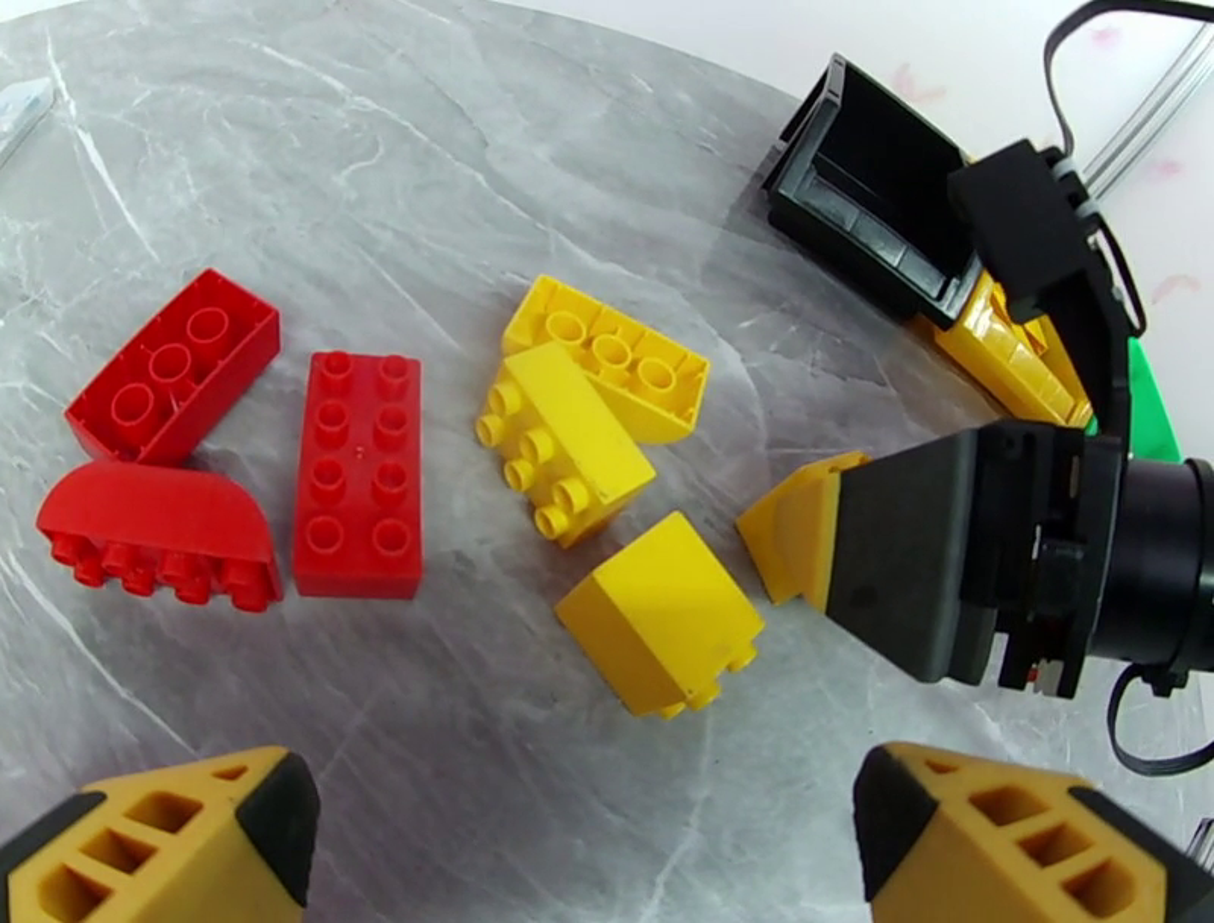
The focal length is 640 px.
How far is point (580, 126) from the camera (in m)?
0.298
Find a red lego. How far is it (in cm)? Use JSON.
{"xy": [196, 357], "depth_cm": 14.9}
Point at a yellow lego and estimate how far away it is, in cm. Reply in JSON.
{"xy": [659, 617], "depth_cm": 14.8}
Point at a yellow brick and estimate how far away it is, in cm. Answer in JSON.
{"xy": [786, 530], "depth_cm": 17.9}
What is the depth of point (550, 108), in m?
0.299
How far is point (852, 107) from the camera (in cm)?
35.8
